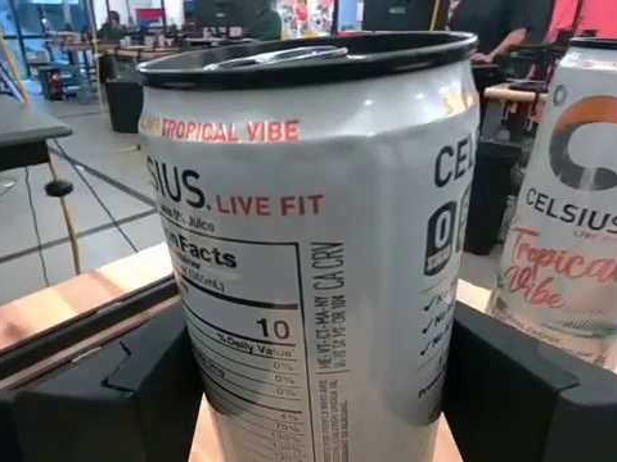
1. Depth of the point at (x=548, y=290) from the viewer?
Roughly 6.8 inches from the viewpoint.
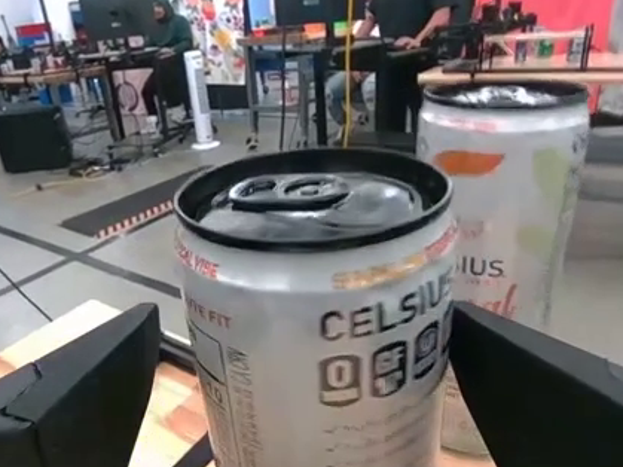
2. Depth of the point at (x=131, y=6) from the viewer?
Roughly 150.8 inches from the viewpoint.
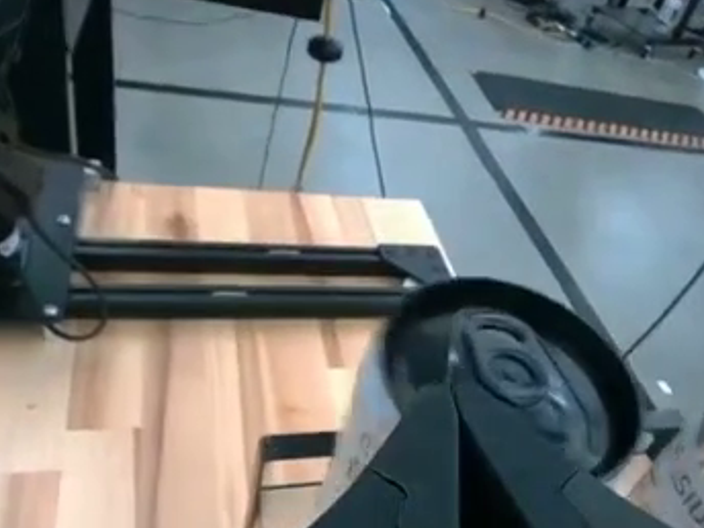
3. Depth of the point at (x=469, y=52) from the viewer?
Roughly 139.2 inches from the viewpoint.
